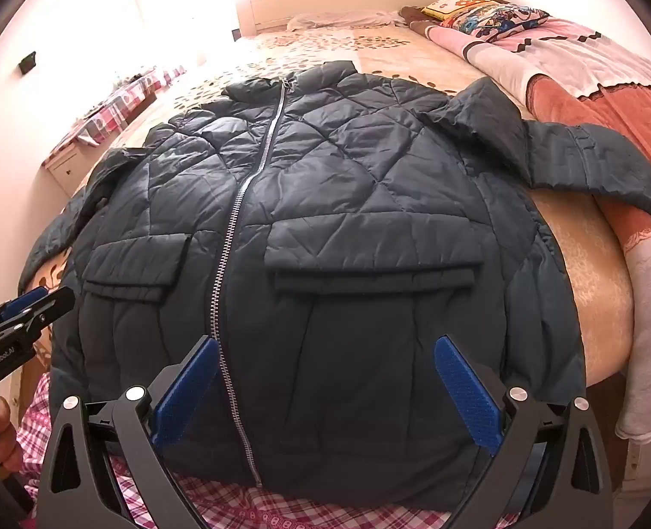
Can you estimate how far the point at (473, 249) is from the point at (535, 233), in inches?
3.4
Would you say the point at (473, 249) lies more than 3.5 inches from where the camera is? Write 1 for yes and 0 for no.
1
Distance of the point at (369, 479) from the lens, in inches?
5.4
